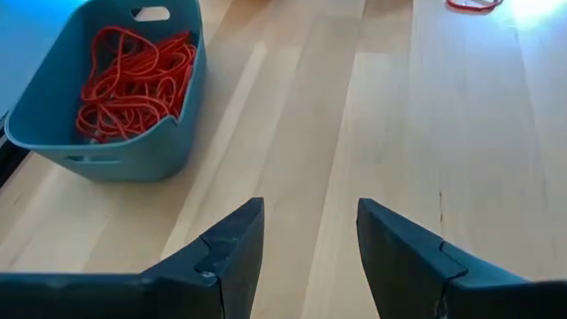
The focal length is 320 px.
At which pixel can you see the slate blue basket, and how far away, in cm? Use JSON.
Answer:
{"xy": [49, 101], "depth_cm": 22.4}

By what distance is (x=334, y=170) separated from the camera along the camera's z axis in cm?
23.0

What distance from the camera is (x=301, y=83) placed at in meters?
0.277

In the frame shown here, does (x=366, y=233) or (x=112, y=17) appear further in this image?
(x=112, y=17)

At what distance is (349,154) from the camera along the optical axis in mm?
237

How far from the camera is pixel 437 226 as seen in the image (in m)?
0.204

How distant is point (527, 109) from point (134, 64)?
0.320 metres

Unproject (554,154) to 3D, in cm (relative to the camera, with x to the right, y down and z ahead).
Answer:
(19.0, -0.4, 22.4)

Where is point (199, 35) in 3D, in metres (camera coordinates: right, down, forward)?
(-0.066, -0.099, 0.254)

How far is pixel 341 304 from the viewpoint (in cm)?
18.4

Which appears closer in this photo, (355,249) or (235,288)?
(235,288)

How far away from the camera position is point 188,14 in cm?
26.6

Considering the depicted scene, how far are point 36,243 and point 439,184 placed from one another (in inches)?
10.87

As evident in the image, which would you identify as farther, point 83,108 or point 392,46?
point 392,46

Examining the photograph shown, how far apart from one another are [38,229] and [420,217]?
0.258m

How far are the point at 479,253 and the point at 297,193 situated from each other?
0.117 meters

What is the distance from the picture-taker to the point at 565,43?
11.02 inches

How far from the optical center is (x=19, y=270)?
20.7 cm
